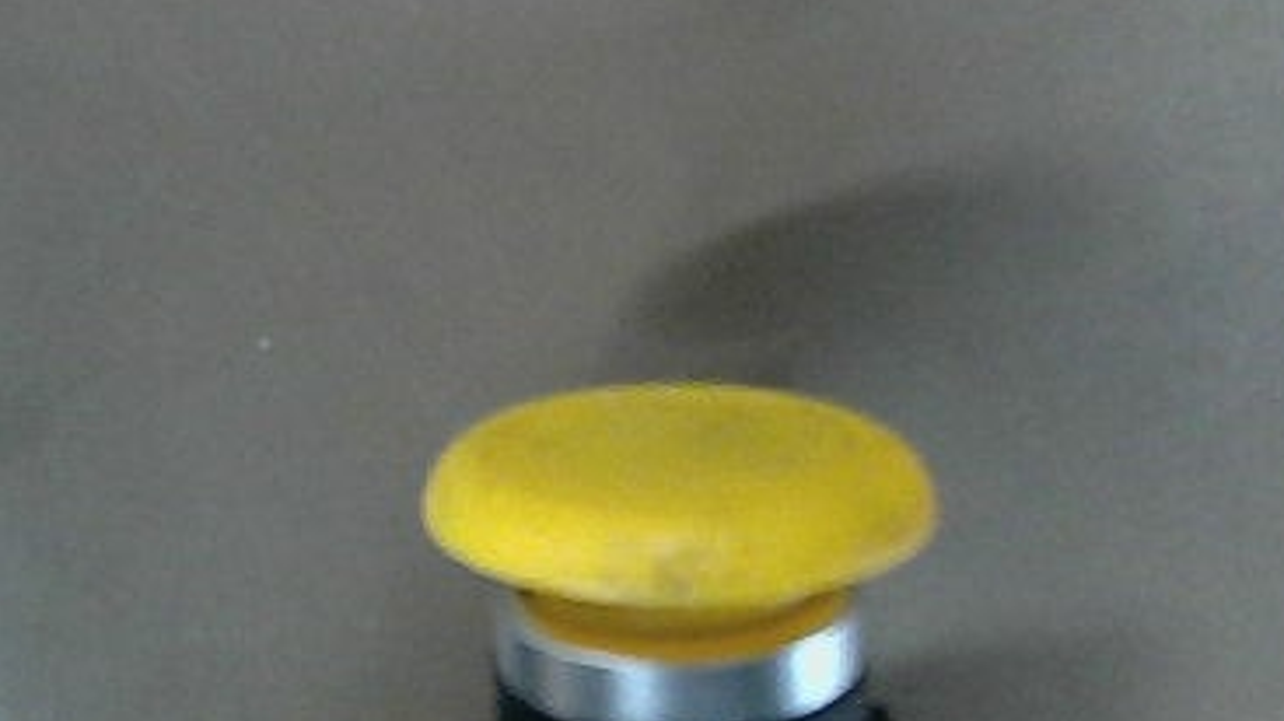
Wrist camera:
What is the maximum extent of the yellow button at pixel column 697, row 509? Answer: About 1.6 inches.
